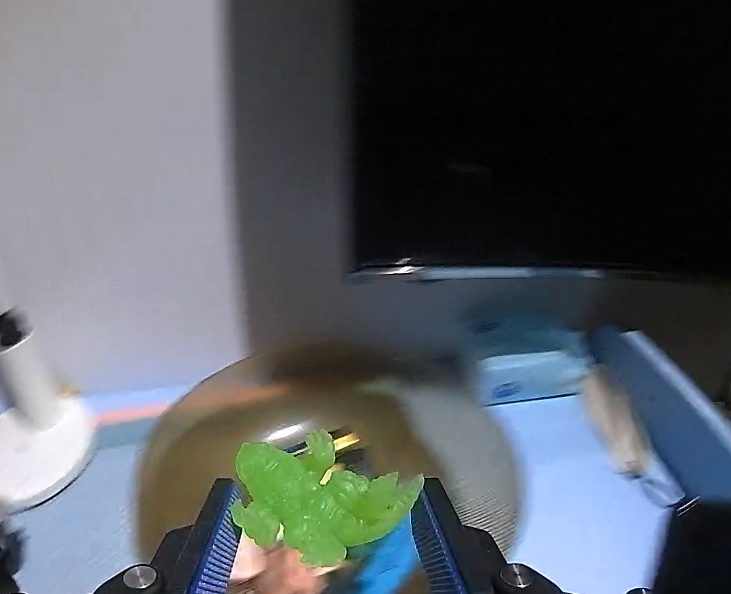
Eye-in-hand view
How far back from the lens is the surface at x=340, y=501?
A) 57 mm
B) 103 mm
B
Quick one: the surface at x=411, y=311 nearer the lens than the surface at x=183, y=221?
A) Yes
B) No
B
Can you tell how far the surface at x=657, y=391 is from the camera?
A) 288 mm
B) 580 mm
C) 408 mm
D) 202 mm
C
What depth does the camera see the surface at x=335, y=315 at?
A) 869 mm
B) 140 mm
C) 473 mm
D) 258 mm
C
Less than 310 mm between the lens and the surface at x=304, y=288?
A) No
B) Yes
A
